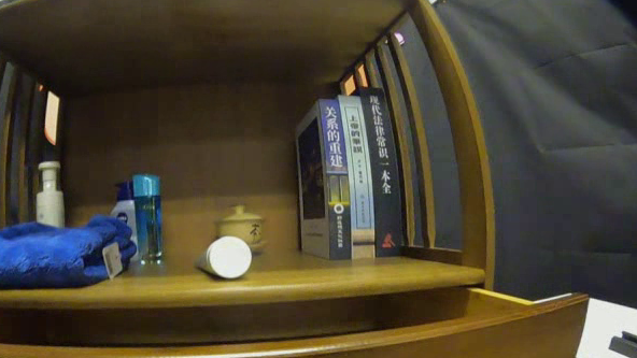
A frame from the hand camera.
Which one's nearer, the spot at (180, 138) or the spot at (461, 79)? Answer in a sentence. Depth-wise, of the spot at (180, 138) and the spot at (461, 79), the nearer is the spot at (461, 79).
What distance is the spot at (378, 42) from the camera at? Answer in a sentence. The estimated depth of the spot at (378, 42) from the camera is 546 millimetres.
What is the distance between the camera and the spot at (55, 212)? Answer in a sentence. The camera's distance to the spot at (55, 212) comes out to 404 millimetres.
The spot at (84, 138) closer than 1000 millimetres to the lens? Reply YES or NO. YES
what depth is the spot at (206, 130) at
Answer in a sentence. From where the picture was taken, the spot at (206, 130) is about 615 millimetres away.
Report the depth value at the spot at (277, 70). Answer in a sentence. From the lens, the spot at (277, 70) is about 635 millimetres away.
Based on this photo, what's the distance between the spot at (55, 212) and the spot at (277, 70)? Answer in a sentence. Between the spot at (55, 212) and the spot at (277, 70), the distance is 470 millimetres.
